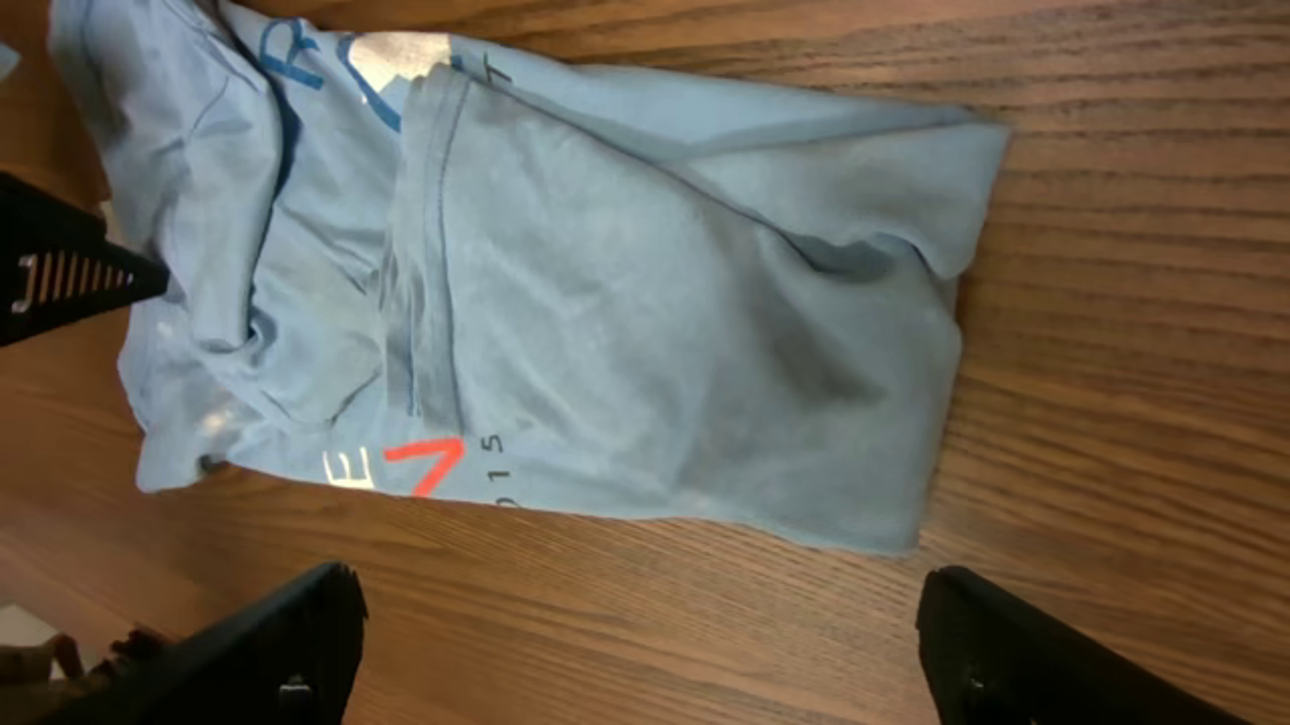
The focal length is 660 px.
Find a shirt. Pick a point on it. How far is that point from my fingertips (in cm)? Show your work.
Where the fingertips would meet: pixel (637, 599), depth ≈ 9.5 cm
Shirt: pixel (603, 303), depth ≈ 23.6 cm
Ahead = object depth − fingertip depth = 23.6 − 9.5 = 14.1 cm
Right of the fingertips ≈ -1.3 cm
Down from the fingertips ≈ -5.5 cm
Distance = √(ahead² + right² + down²) = √(14.1² + (-1.3)² + (-5.5)²) = 15.2 cm
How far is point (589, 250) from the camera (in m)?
0.23
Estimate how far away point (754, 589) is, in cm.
28.5
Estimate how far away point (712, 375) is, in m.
0.22
